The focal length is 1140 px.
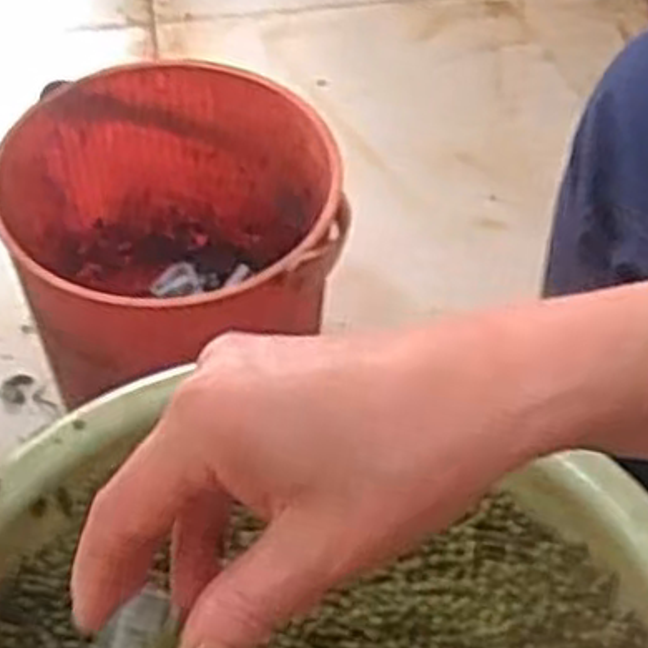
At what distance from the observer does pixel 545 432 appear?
301 millimetres

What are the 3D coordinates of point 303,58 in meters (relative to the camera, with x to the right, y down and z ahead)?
(-0.025, -0.309, 1.359)

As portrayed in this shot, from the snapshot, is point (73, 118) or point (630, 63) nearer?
point (630, 63)

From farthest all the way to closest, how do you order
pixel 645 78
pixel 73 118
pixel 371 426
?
pixel 73 118, pixel 645 78, pixel 371 426

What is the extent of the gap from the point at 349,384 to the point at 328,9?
119.0 centimetres

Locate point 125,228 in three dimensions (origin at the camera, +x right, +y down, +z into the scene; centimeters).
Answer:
(-17.6, -8.4, 101.0)

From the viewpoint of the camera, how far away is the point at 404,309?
1.14 m

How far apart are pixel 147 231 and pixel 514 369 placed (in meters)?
0.79

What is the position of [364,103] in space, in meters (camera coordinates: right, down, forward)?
(0.045, -0.246, 1.304)

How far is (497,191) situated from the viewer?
123.7 centimetres

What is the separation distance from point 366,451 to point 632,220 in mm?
328

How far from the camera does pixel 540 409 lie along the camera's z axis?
0.30 m

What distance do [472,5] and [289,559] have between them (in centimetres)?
125.2

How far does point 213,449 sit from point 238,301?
1.599ft

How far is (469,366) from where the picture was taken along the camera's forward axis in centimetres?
30.3

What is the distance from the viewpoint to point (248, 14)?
1403 mm

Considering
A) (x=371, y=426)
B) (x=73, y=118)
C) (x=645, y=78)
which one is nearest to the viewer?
(x=371, y=426)

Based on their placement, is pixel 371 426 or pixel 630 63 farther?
pixel 630 63

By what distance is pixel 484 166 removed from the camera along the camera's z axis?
4.142 ft

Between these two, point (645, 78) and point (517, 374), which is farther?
point (645, 78)

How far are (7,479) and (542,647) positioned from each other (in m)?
0.27

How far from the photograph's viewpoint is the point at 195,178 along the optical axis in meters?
1.00

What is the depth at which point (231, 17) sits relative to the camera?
140.5 cm
